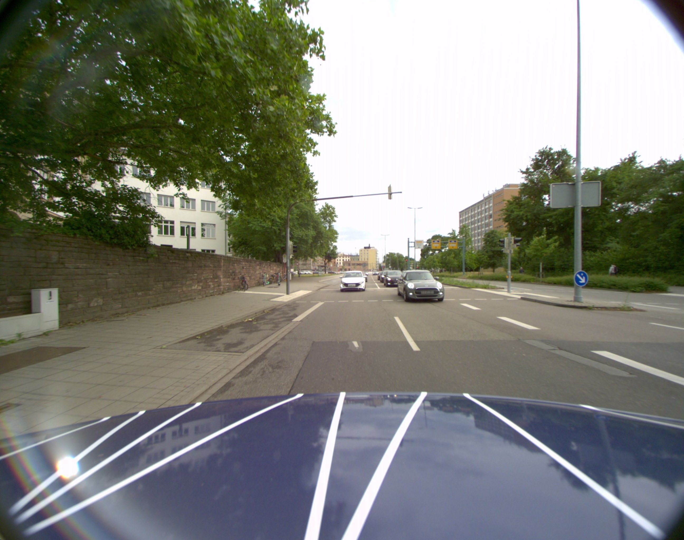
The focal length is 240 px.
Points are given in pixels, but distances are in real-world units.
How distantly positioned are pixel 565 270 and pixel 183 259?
4086 cm

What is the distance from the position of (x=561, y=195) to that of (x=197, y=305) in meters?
15.5

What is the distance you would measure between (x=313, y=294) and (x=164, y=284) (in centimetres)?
875

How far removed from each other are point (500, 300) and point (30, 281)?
15.8m

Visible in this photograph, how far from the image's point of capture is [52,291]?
569 cm

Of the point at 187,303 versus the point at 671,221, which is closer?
the point at 187,303

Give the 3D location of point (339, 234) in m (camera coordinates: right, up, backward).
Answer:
(-0.66, 7.21, -45.33)

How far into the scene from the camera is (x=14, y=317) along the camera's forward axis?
16.6 feet

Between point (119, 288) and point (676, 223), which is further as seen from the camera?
point (676, 223)

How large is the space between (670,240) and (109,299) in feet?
131

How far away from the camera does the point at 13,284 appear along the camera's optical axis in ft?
16.5

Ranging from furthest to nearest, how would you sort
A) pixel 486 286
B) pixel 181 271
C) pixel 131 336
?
pixel 486 286 → pixel 181 271 → pixel 131 336

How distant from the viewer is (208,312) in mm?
8951

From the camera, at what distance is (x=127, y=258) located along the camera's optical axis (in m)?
7.70

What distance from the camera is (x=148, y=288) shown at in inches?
336

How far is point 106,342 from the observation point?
526cm

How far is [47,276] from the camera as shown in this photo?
561 centimetres

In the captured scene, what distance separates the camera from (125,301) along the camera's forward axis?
25.2ft

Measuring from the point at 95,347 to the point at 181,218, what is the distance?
3108cm

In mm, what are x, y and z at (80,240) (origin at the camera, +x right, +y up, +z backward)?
(-6903, 857, -6303)

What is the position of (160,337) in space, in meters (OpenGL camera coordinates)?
(-4.36, -1.55, -5.71)

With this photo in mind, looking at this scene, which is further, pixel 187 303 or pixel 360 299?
pixel 360 299

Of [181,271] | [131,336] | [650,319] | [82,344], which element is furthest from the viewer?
[181,271]
